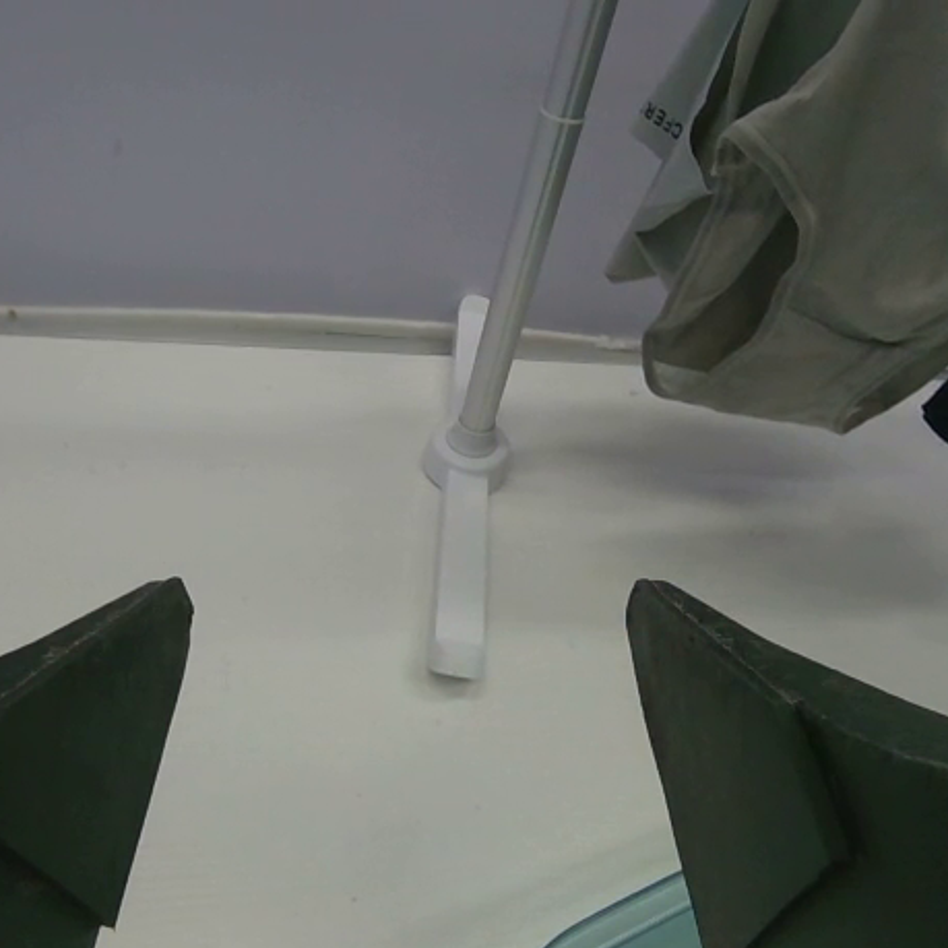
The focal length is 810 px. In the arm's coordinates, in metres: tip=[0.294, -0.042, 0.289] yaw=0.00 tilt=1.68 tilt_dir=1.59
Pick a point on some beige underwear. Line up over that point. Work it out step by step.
Beige underwear: pixel (847, 250)
Where the gripper would land: below the picture
Error right in the picture: about 0.196 m
Error up in the picture: about 0.239 m
Picture right, in the arm's axes = (cos(yaw), sin(yaw)) = (cos(0.00), sin(0.00)) = (1.000, 0.000)
Picture up, in the arm's axes = (-sin(yaw), cos(yaw)) = (0.000, 1.000)
Move = error right * picture right + error up * picture up = 0.196 * (1.000, 0.000) + 0.239 * (0.000, 1.000) = (0.196, 0.239) m
Goal = tip + move = (0.294, -0.042) + (0.196, 0.239) = (0.490, 0.197) m
Length of the move = sqrt(0.196^2 + 0.239^2) = 0.309 m
Lined up before the move (within 0.02 m)? 0.309 >= 0.02, so no
